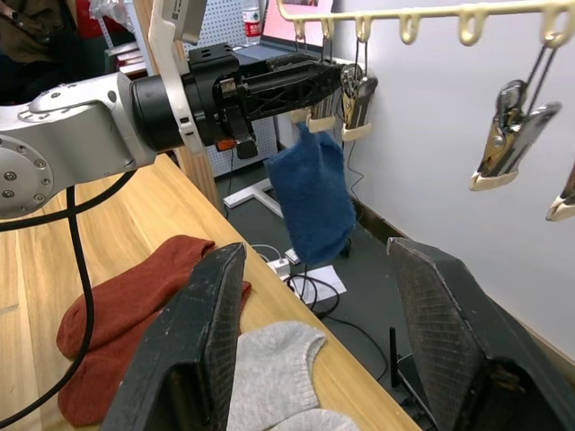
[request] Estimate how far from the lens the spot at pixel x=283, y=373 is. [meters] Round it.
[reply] About 0.29 meters
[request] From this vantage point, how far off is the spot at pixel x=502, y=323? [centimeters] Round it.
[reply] About 6 centimeters
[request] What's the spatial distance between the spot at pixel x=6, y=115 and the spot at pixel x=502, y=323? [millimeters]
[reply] About 257 millimeters
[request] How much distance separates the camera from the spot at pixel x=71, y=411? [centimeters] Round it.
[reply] About 28 centimeters
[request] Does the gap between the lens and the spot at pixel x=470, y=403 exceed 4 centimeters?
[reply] Yes
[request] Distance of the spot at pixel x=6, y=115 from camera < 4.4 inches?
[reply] No
